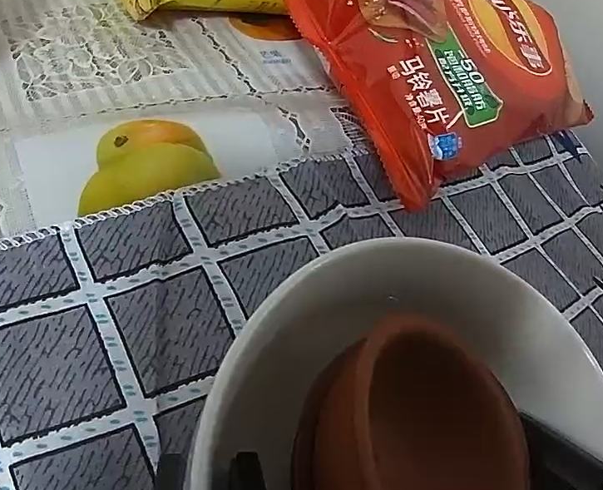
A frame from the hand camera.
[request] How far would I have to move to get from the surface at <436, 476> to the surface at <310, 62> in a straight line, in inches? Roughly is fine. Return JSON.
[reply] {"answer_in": 8}
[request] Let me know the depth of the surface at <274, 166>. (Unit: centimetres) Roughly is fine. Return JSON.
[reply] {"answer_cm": 20}
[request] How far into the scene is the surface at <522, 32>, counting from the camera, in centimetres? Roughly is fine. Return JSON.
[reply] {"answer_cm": 24}
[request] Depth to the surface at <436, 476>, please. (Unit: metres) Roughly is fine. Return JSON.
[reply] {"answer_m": 0.12}
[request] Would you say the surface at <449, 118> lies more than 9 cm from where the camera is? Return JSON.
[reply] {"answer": true}
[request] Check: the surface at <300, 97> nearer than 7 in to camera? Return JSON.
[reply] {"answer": false}
